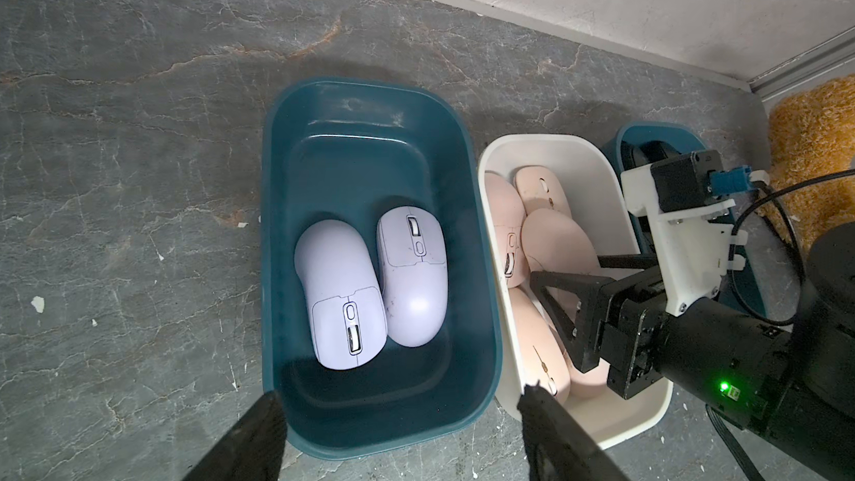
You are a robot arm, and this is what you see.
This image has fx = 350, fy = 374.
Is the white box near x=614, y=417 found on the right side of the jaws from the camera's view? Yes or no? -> yes
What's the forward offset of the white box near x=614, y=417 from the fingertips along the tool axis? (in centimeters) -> 13
